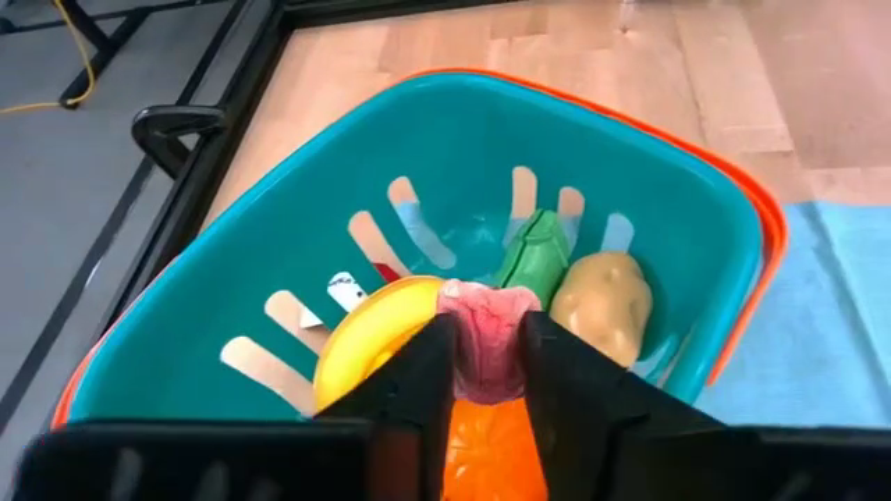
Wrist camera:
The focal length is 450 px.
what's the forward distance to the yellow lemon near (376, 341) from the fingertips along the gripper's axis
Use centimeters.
8 cm.
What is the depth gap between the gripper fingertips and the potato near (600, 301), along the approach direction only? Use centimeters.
8 cm.
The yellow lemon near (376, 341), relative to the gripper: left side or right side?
Left.
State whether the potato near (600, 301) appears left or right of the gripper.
Right.
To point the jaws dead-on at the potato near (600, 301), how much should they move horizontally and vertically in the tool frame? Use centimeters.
Right 5 cm, down 3 cm.
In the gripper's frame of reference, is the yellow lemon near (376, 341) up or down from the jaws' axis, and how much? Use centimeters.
Down 5 cm.
